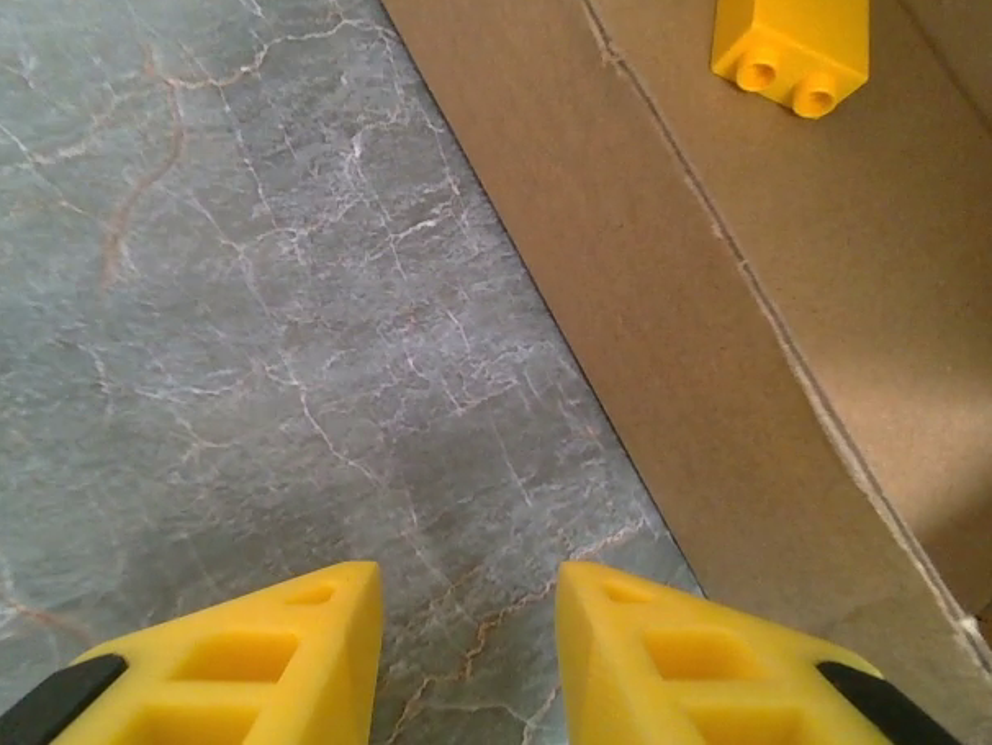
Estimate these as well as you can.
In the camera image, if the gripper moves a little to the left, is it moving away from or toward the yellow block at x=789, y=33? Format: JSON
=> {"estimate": "away from"}
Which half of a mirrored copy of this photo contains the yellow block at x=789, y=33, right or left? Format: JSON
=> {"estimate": "left"}
